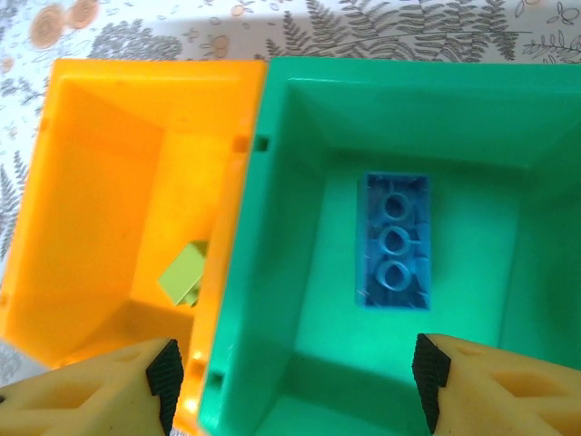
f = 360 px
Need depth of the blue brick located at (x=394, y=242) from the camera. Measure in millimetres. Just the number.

158

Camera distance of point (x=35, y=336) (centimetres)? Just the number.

18.4

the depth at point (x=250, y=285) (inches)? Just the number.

5.1

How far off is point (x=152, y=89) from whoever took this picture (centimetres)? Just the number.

16.7

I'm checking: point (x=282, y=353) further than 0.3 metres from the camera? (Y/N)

N

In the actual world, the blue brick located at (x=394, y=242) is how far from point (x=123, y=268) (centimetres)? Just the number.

17.4

